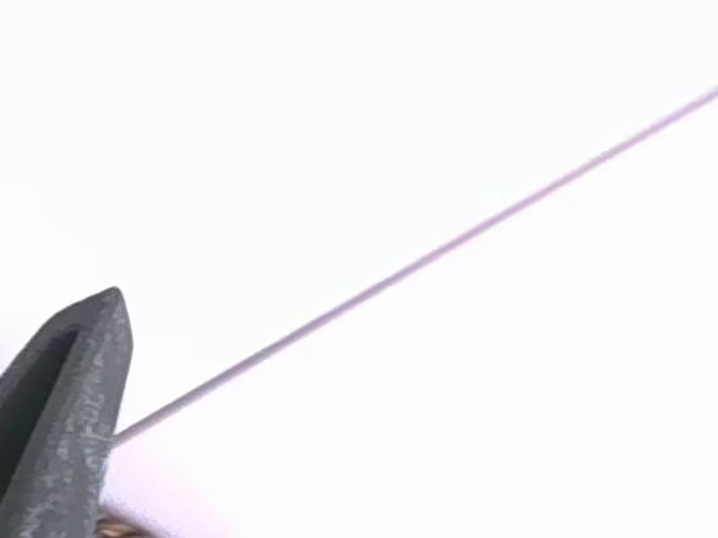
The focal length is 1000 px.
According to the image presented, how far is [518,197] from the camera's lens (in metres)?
0.299

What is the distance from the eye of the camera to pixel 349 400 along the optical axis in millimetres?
357

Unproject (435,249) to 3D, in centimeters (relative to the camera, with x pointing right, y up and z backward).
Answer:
(2.4, 0.6, -31.2)

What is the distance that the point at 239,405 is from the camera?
0.360 meters

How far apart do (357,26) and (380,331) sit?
0.358ft

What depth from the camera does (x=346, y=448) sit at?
37.2cm

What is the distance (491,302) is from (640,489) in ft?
0.370

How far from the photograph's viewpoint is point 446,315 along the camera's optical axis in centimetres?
33.1

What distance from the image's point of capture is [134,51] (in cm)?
27.4

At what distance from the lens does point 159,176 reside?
0.298 m

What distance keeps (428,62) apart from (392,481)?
17.8 centimetres

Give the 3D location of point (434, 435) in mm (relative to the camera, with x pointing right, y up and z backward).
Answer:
(28, -62, -366)

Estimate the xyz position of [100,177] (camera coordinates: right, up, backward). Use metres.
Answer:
(-0.076, 0.027, -0.300)

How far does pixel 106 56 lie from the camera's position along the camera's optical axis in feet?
0.903

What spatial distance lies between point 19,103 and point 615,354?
20.5 cm

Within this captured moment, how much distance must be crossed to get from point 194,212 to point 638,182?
134mm

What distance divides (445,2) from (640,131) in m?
0.067

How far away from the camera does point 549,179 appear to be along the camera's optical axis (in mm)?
295
